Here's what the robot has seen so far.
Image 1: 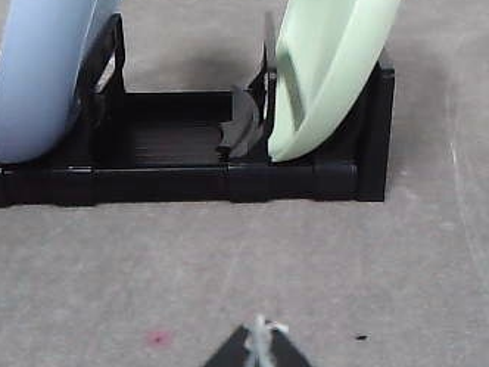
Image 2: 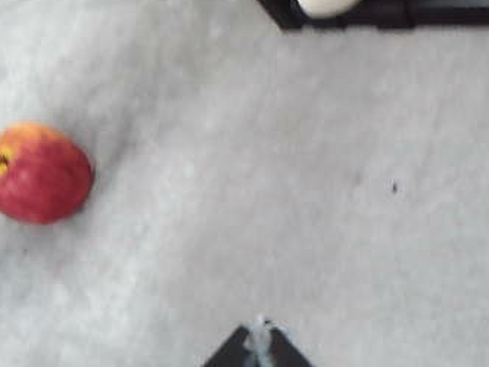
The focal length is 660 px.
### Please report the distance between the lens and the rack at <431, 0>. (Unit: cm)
About 39.9 cm.

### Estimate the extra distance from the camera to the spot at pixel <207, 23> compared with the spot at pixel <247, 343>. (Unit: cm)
About 40.6 cm.

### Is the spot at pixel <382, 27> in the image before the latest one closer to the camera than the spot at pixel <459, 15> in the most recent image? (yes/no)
Yes.

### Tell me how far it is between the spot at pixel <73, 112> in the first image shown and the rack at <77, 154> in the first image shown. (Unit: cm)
About 2.6 cm.

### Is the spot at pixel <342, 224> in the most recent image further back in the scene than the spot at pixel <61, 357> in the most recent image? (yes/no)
No.

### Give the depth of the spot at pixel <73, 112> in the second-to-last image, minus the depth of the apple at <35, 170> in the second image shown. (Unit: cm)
-10.7 cm.

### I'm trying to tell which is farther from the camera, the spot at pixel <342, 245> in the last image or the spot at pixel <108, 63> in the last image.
The spot at pixel <108, 63> in the last image.

